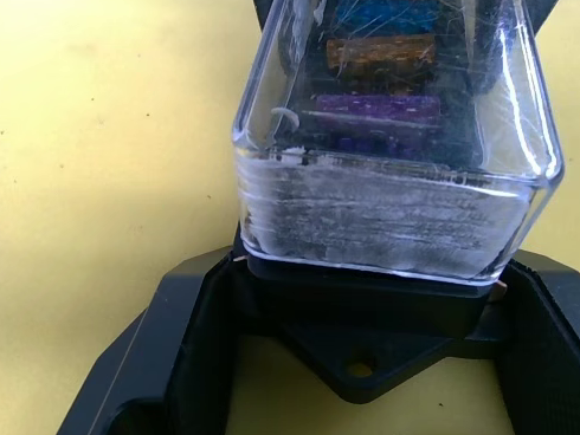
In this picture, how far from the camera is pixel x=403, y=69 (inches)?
3.0
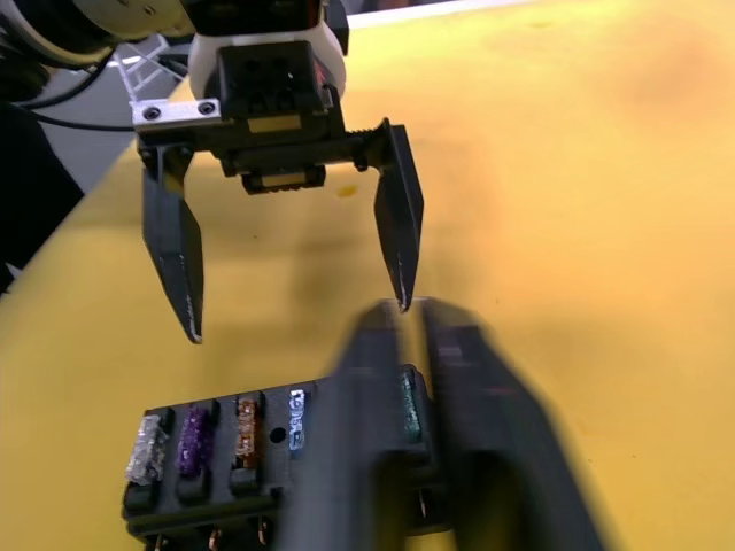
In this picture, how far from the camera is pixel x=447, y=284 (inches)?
8.0
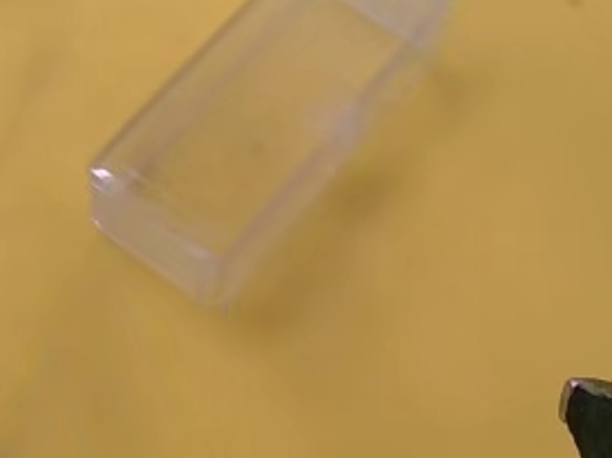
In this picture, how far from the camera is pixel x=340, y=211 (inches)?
8.1
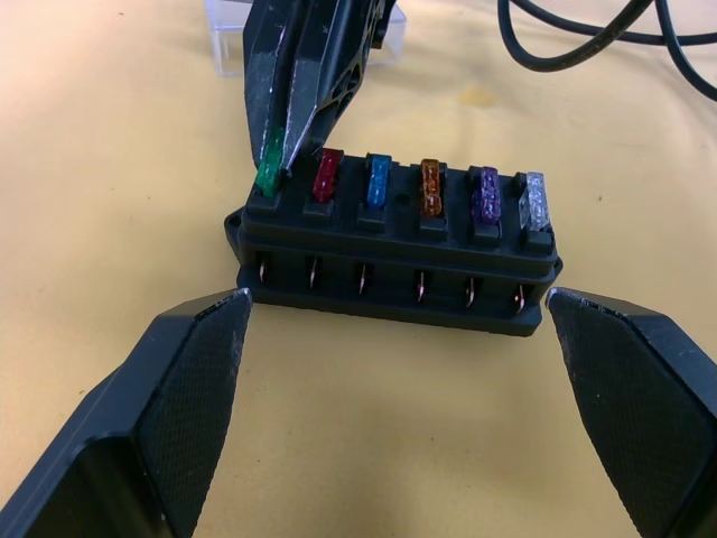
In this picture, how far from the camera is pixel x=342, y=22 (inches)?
4.9
